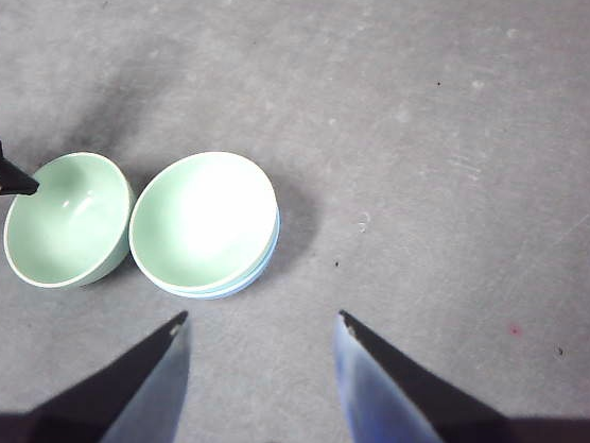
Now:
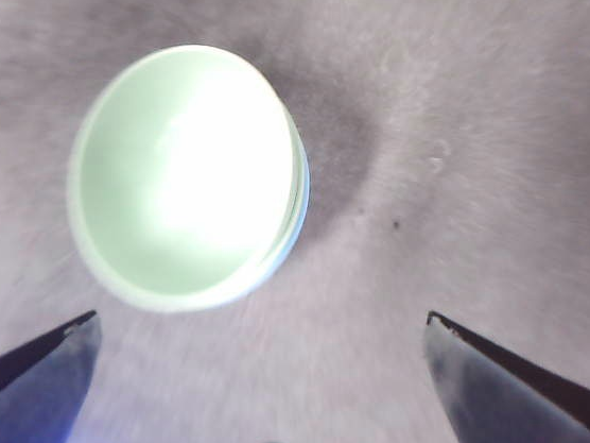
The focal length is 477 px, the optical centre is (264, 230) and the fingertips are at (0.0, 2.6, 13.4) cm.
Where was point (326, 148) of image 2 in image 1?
[290, 215]
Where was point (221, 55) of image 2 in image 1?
[238, 157]
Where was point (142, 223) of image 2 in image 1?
[168, 250]
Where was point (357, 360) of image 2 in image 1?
[309, 353]
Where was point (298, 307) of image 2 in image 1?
[270, 318]
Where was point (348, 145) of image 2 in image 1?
[305, 214]
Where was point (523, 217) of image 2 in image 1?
[418, 259]
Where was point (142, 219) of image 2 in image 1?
[168, 247]
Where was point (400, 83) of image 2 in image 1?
[338, 178]
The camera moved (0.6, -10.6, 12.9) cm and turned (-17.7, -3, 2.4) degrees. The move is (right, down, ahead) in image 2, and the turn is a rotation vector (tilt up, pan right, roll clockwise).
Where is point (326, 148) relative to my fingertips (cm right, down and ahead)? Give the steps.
Same point in image 1: (290, 215)
Lens distortion: small
Corrected for the turn = (290, 215) rotated by (17.7, 3, -2.4) degrees = (314, 59)
Shift in y = 59 - 148 = -89 px
Pixels from centre = 59 - 230 = -171 px
Depth = (focal length · move down - pixels from centre · move ahead) / shift = (477 · (-10.6) - (-171) · 12.9) / (-89) = (-5056.2 - (-2205.9)) / (-89) = -2850.3 / (-89) = 32.0 cm
Right of the camera = (x - centre x) · depth / focal length = (326 - 264) · 32.0 / 477 = 4.2 cm
Down from the camera = (y - centre y) · depth / focal length = (148 - 230) · 32.0 / 477 = -5.5 cm
From the fingertips = (right, down, depth) - fingertips = (4.2, -5.5, 32.0) - (0.0, 2.6, 13.4) = (4.2, -8.1, 18.6) cm
Between the fingers? no
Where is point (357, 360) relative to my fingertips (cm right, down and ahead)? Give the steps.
Same point in image 1: (309, 353)
Lens distortion: small
Corrected for the turn = (309, 353) rotated by (17.7, 3, -2.4) degrees = (335, 201)
Shift in y = 201 - 360 = -159 px
Pixels from centre = 201 - 230 = -29 px
Depth = (focal length · move down - pixels from centre · move ahead) / shift = (477 · (-10.6) - (-29) · 12.9) / (-159) = (-5056.2 - (-374.1)) / (-159) = -4682.1 / (-159) = 29.4 cm
Right of the camera = (x - centre x) · depth / focal length = (357 - 264) · 29.4 / 477 = 5.7 cm
Down from the camera = (y - centre y) · depth / focal length = (360 - 230) · 29.4 / 477 = 8.0 cm
From the fingertips = (right, down, depth) - fingertips = (5.7, 8.0, 29.4) - (0.0, 2.6, 13.4) = (5.7, 5.4, 16.0) cm
Between the fingers? no
